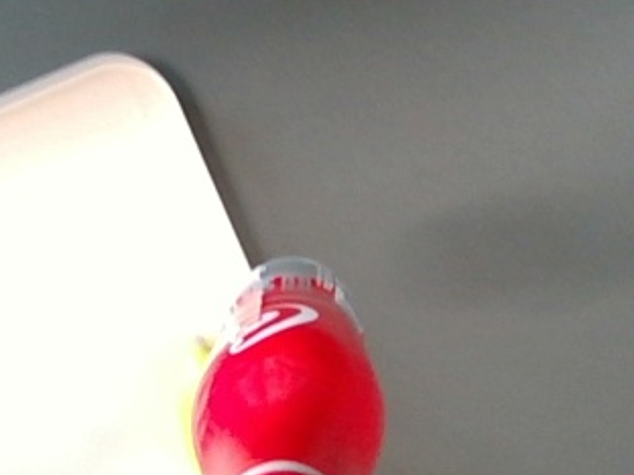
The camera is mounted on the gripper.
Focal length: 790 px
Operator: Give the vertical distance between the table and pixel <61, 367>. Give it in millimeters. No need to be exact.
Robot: ~0 mm
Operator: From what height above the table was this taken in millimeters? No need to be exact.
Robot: ~426 mm
